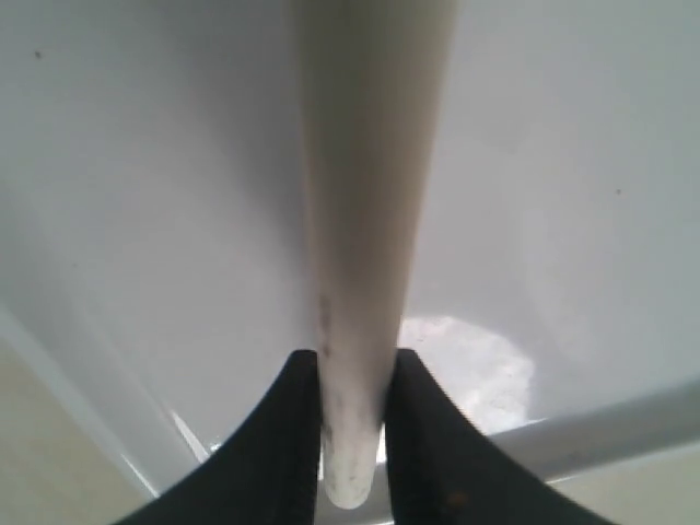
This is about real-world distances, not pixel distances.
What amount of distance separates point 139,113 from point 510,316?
0.11 metres

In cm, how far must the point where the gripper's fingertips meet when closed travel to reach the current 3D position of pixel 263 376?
4.2

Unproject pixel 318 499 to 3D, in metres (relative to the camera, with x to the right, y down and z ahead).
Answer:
(-0.010, 0.084, 0.179)

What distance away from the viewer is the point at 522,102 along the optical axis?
0.12 m

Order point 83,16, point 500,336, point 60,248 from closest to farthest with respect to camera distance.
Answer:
point 83,16, point 60,248, point 500,336

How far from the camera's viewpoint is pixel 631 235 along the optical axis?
137 mm

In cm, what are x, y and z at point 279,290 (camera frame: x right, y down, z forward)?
(-1.8, 1.2, 13.9)

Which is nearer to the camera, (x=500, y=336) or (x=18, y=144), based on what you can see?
(x=18, y=144)

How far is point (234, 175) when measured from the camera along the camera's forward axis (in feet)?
0.40

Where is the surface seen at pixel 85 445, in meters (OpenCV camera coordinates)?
(-0.079, 0.061, 0.164)

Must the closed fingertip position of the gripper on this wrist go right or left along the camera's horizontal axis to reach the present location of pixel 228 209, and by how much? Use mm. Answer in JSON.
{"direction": "left", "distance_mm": 30}

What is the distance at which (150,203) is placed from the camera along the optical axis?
0.12 meters

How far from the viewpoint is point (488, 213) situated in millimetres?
132

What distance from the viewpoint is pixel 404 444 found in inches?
3.59

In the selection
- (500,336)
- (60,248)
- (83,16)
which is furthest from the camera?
(500,336)

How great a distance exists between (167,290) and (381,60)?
7.7 cm

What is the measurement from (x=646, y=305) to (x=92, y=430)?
0.533 feet

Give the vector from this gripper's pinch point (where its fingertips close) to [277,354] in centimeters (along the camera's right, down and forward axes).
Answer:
(-2.1, -0.2, 3.0)

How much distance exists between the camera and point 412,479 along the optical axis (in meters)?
0.08

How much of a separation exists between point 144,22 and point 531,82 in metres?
0.08

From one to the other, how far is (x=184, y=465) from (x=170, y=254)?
0.251 ft

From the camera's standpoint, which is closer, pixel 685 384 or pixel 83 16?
pixel 83 16

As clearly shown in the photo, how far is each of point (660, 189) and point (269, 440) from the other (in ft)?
0.36

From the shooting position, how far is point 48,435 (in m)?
0.16

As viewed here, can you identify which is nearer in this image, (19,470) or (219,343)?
(219,343)

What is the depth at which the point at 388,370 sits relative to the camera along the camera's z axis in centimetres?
10.4

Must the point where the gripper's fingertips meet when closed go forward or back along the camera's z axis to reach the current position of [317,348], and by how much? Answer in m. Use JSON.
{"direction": "forward", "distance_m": 0.029}
